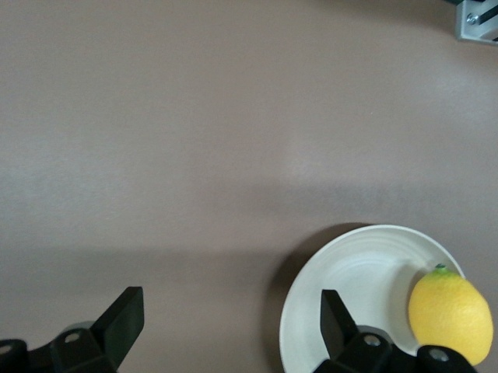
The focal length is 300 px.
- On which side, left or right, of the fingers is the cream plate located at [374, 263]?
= right
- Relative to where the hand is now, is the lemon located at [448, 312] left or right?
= right
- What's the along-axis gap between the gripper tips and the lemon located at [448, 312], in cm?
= 8.9
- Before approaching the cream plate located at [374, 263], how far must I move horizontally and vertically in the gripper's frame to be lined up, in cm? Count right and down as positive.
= 13.4, 2.4
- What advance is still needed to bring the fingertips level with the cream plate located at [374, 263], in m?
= 0.136
